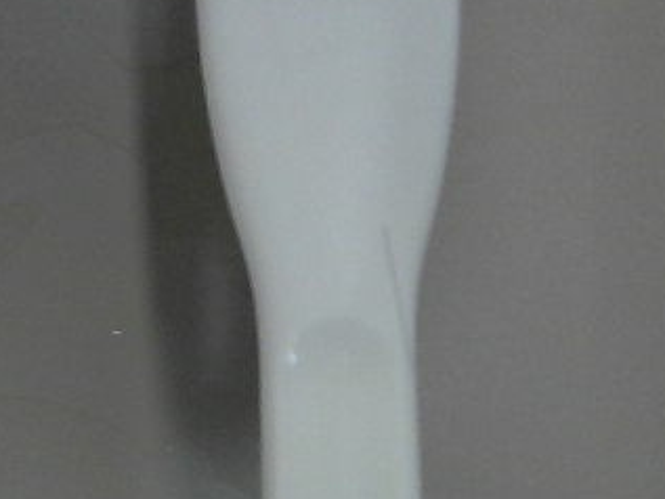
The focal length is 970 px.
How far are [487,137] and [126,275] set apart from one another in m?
0.109

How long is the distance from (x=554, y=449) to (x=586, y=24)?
12.5cm

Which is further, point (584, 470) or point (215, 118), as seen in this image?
point (584, 470)

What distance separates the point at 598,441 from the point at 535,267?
5.8 centimetres

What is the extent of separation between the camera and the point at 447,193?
0.281 metres

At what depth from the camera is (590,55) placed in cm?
28.2

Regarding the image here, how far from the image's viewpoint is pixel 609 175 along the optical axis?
0.942ft

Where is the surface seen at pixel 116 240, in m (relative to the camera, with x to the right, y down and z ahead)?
(-0.060, -0.003, 0.267)

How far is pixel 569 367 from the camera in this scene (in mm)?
293

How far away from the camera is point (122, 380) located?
0.273m

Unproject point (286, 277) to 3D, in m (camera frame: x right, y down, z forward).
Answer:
(-0.006, 0.004, 0.124)

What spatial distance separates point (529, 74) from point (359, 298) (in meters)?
0.172

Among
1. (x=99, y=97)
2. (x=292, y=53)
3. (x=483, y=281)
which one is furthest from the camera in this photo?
(x=483, y=281)

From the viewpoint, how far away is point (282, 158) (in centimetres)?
12.4

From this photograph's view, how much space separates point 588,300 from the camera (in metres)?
0.291

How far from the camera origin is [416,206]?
12.9 cm

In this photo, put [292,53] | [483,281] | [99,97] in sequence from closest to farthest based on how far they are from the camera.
[292,53], [99,97], [483,281]

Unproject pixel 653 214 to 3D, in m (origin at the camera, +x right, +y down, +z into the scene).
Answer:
(0.093, -0.010, 0.291)

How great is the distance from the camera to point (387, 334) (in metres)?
0.126

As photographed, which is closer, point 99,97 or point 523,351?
point 99,97

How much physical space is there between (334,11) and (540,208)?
6.85 inches

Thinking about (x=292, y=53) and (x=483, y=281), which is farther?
(x=483, y=281)
